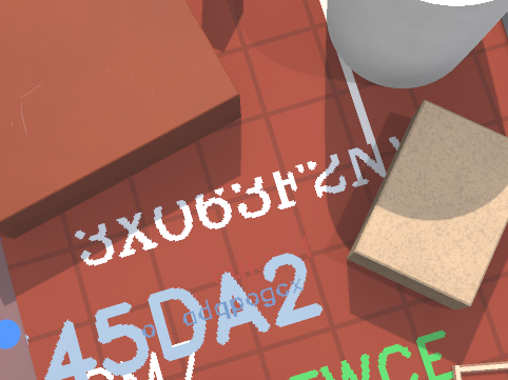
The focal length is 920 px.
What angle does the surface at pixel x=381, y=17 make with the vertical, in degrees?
2

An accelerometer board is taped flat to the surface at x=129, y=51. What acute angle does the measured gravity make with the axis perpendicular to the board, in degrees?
0

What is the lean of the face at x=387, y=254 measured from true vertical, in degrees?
90

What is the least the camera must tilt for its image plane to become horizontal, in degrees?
10

